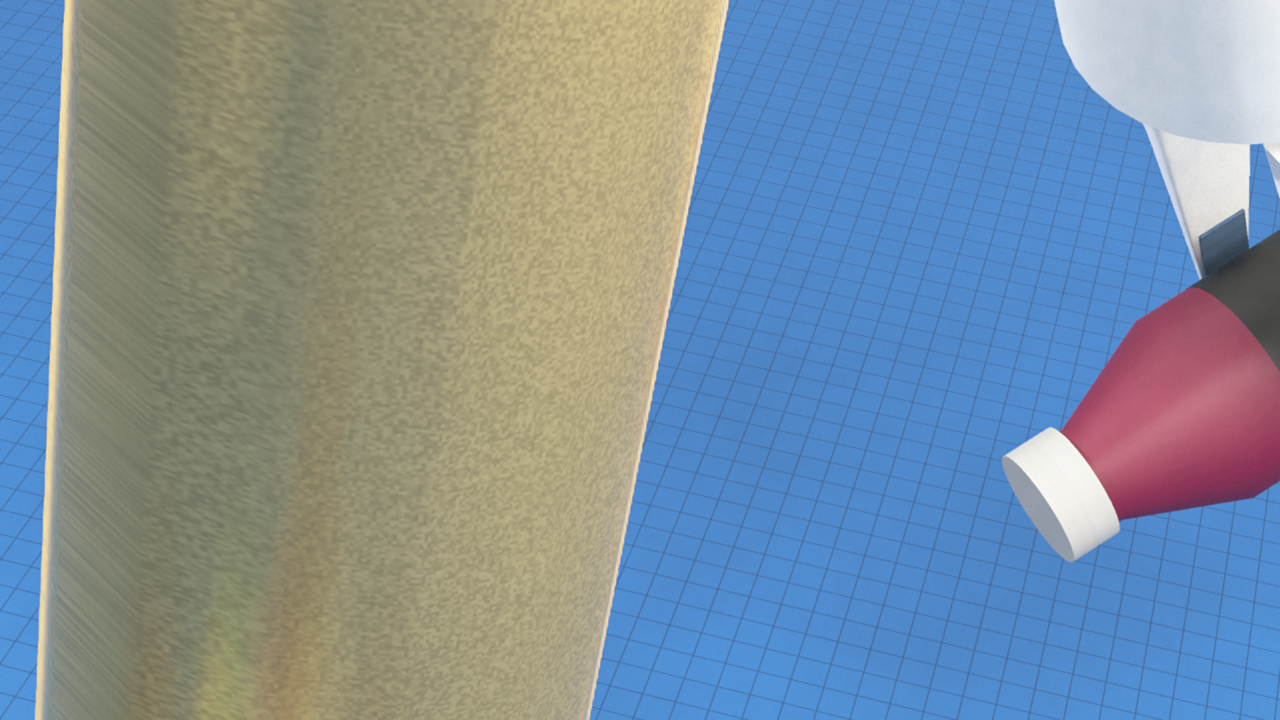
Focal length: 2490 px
Out of the point at (567, 670) and the bottle at (1167, 414), closest to the camera is the point at (567, 670).
Of the point at (690, 216) and the point at (633, 526), the one with the larger depth is the point at (690, 216).
Of the point at (776, 591) and the point at (340, 433), nearest the camera position is the point at (340, 433).
